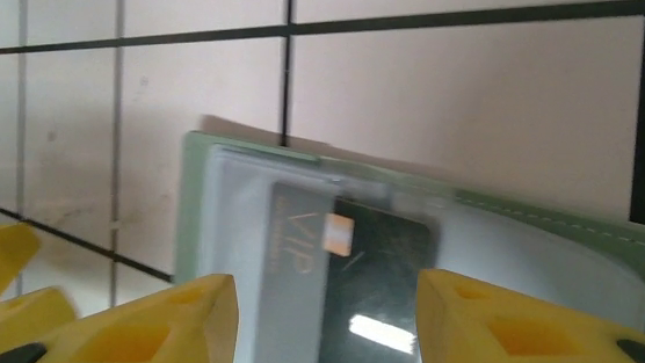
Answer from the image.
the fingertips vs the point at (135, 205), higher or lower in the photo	Lower.
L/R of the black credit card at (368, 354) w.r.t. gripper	Right.
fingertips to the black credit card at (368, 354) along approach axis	2.1 centimeters.
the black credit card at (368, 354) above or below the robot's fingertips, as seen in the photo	Below.
